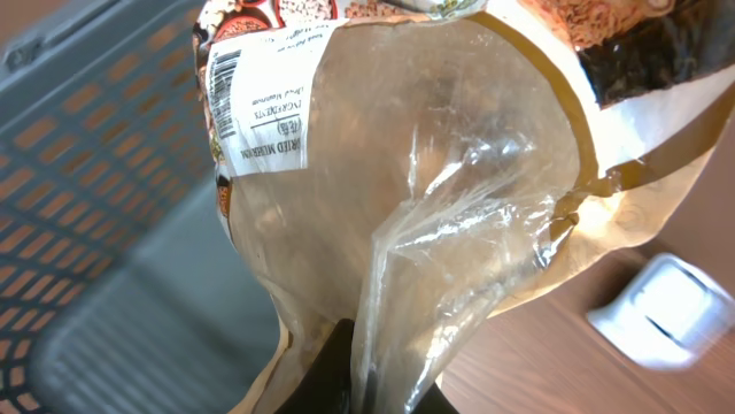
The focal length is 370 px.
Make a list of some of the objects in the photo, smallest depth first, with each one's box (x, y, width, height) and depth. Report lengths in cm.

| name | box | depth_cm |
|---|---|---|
| gray plastic basket | [0, 0, 277, 414] | 31.7 |
| white plastic container | [588, 254, 147, 116] | 47.2 |

